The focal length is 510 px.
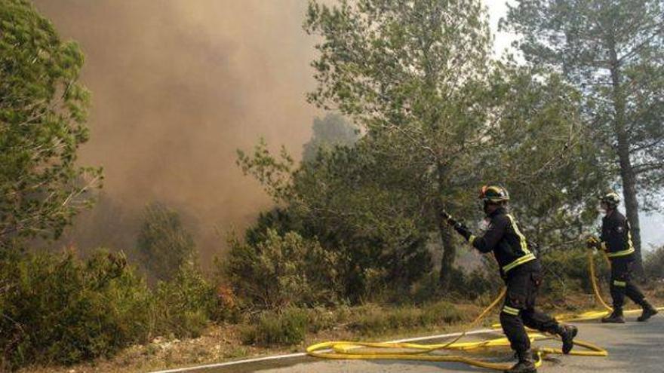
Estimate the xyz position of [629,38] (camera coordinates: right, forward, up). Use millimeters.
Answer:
(7604, 12984, 3778)

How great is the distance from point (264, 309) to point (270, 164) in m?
2.92

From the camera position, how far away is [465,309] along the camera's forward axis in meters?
8.30

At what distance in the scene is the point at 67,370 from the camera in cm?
524

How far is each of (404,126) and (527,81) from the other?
2.34 meters

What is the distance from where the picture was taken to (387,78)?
31.2ft

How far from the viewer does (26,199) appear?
22.4 feet

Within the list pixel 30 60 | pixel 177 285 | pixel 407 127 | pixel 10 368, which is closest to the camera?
pixel 10 368

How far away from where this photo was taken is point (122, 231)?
20609 mm

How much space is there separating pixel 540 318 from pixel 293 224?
18.7ft

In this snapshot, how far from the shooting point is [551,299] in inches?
360

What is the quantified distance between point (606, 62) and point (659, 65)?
1500mm

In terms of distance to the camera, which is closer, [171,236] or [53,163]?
[53,163]

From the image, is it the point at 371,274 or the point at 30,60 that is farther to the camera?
the point at 371,274

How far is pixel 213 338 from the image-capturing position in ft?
21.0

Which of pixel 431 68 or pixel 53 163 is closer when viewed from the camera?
pixel 53 163

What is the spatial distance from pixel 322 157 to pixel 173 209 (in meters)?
11.8

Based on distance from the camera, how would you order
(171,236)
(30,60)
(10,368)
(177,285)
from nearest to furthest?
(10,368) → (30,60) → (177,285) → (171,236)

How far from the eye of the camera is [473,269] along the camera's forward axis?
11227mm

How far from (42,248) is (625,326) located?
805 cm

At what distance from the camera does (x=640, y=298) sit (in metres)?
6.96

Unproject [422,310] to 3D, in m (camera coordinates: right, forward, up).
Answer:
(1.39, 7.78, -1.91)

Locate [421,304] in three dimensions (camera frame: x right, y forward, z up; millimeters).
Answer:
(1546, 8789, -2035)
